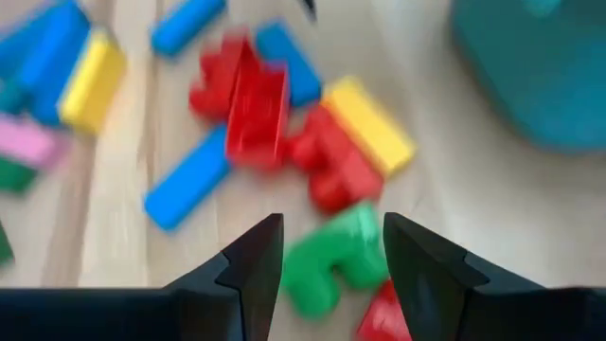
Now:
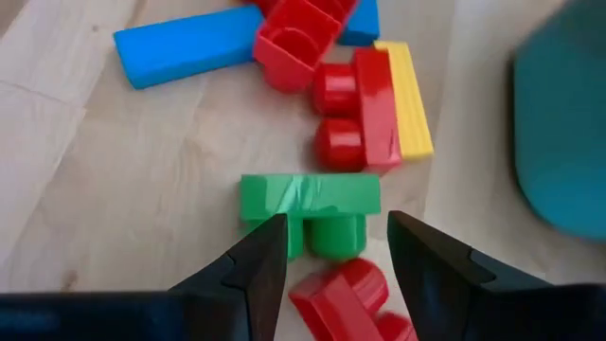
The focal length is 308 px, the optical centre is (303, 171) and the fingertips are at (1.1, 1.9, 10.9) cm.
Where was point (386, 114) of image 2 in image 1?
[352, 146]
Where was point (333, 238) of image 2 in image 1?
[360, 271]
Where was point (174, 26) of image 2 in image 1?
[176, 173]
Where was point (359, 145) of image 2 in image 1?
[343, 183]
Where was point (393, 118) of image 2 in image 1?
[361, 145]
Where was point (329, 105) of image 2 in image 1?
[304, 165]
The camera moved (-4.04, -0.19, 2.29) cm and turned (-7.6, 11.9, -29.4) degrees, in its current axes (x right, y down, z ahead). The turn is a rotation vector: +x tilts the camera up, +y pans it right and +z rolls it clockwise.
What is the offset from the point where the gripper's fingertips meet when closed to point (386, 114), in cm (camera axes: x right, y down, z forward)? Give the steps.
Match in image 1: (352, 146)
Lens distortion: small
Without the rotation = (352, 146) rotated by (7.6, -11.9, 29.4) degrees = (307, 118)
Disparity in x = 307 - 386 = -79 px
Pixels from centre = 307 - 303 = 4 px
Depth = (focal length * move right - pixels from centre * move ahead) / disparity = (308 * (-4.04) - 4 * 2.29) / (-79) = (-1244.32 - 9.16) / (-79) = -1253.48 / (-79) = 15.9 cm
Right of the camera = (x - centre x) * depth / focal length = (386 - 303) * 15.9 / 308 = 4.3 cm
Down from the camera = (y - centre y) * depth / focal length = (114 - 171) * 15.9 / 308 = -2.9 cm
Offset = (right, down, depth) - fingertips = (4.3, -2.9, 15.9) - (1.1, 1.9, 10.9) = (3.2, -4.8, 5.0) cm
Between the fingers? no
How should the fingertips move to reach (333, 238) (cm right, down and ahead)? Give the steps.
Match in image 1: (360, 271)
Lens distortion: small
Without the rotation = (360, 271) rotated by (7.6, -11.9, 29.4) degrees = (253, 228)
Disparity in x = 253 - 333 = -80 px
Pixels from centre = 253 - 303 = -50 px
Depth = (focal length * move right - pixels from centre * move ahead) / disparity = (308 * (-4.04) - (-50) * 2.29) / (-80) = (-1244.32 - (-114.5)) / (-80) = -1129.82 / (-80) = 14.1 cm
Right of the camera = (x - centre x) * depth / focal length = (333 - 303) * 14.1 / 308 = 1.4 cm
Down from the camera = (y - centre y) * depth / focal length = (238 - 171) * 14.1 / 308 = 3.1 cm
Offset = (right, down, depth) - fingertips = (1.4, 3.1, 14.1) - (1.1, 1.9, 10.9) = (0.3, 1.2, 3.2) cm
Between the fingers? no
